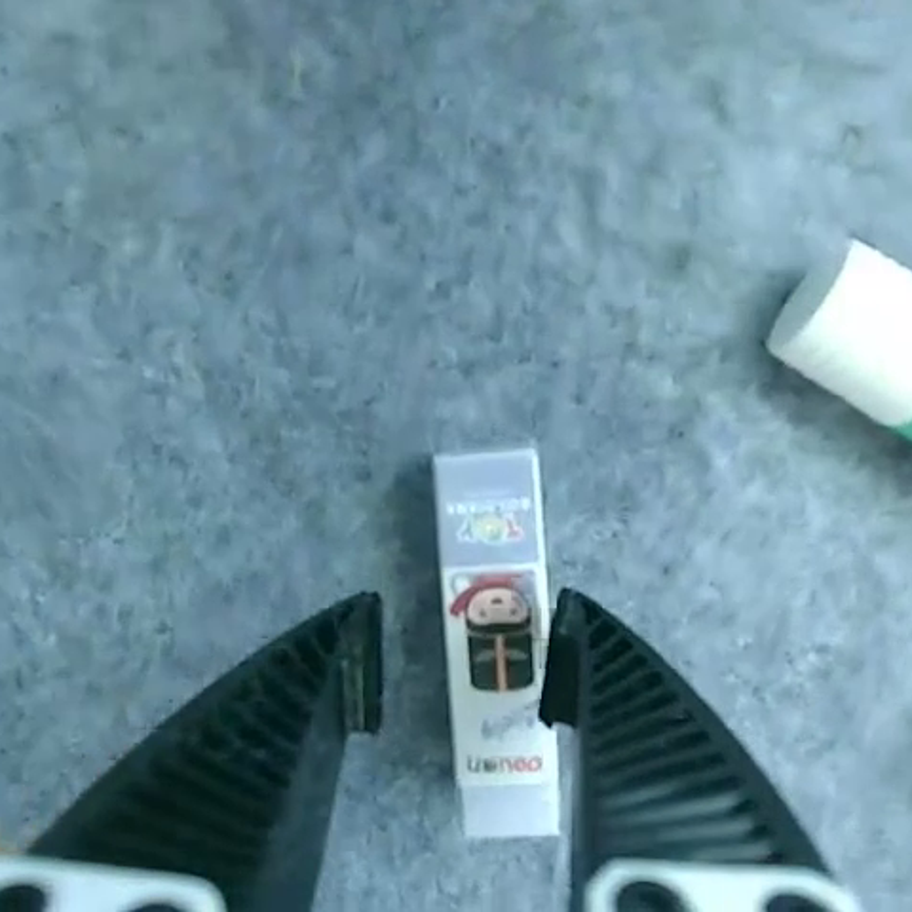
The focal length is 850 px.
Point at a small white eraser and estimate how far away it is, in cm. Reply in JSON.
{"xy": [493, 544], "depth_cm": 13.2}
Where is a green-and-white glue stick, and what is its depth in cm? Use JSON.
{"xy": [899, 363], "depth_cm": 12.6}
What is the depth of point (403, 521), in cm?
14.8
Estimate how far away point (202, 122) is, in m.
0.146
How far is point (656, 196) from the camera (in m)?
0.143
